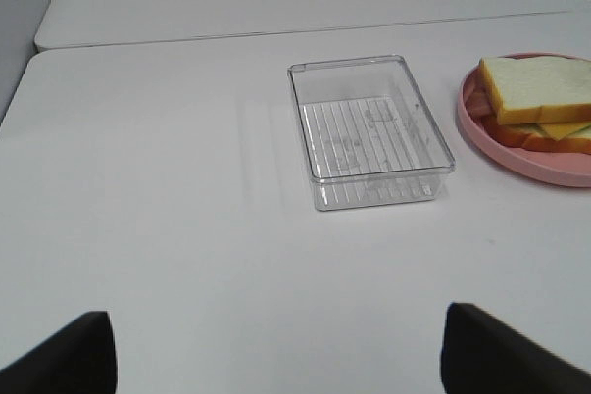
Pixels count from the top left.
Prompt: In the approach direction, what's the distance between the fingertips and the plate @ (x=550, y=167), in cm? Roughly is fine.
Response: 35 centimetres.

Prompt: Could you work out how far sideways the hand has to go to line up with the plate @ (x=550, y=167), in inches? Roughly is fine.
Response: Right 11 inches.

